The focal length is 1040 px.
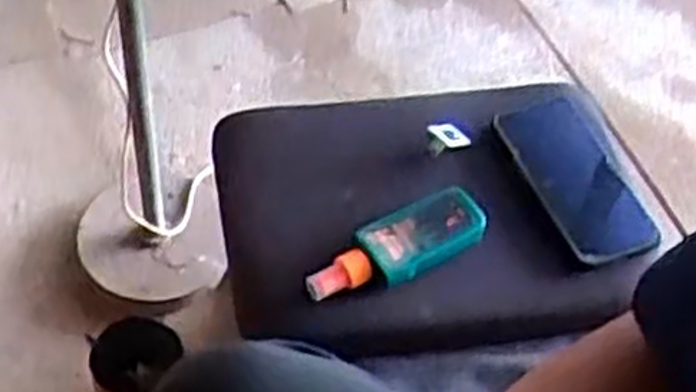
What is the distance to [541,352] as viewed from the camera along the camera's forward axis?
831mm

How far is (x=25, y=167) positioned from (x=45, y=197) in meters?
0.046

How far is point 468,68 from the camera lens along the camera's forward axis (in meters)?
1.355

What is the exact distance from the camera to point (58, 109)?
1.234m

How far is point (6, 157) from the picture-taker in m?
1.198

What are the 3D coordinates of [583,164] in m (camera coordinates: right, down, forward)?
(0.200, -0.027, 0.900)

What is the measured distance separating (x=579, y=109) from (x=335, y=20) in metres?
0.518

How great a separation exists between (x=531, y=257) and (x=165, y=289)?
0.419 meters

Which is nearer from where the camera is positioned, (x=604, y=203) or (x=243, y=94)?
(x=604, y=203)

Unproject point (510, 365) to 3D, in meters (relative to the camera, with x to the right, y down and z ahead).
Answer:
(0.125, 0.131, 0.817)

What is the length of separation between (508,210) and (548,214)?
0.036 meters

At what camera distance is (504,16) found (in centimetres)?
141.8

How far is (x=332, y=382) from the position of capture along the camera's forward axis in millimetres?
608

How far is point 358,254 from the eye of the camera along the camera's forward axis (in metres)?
0.805

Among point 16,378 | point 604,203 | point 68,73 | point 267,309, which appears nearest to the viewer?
point 267,309

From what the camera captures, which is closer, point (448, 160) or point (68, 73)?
point (448, 160)

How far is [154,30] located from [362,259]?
0.681 m

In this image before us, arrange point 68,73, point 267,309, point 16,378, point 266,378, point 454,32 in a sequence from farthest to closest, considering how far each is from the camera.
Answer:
point 454,32
point 68,73
point 16,378
point 267,309
point 266,378

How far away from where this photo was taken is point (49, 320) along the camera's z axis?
107.6cm

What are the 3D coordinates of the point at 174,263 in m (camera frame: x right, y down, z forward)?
(-0.186, 0.072, 1.102)

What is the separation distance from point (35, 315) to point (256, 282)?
37.8cm

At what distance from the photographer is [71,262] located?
1.104 m

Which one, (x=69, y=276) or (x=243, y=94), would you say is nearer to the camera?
(x=69, y=276)
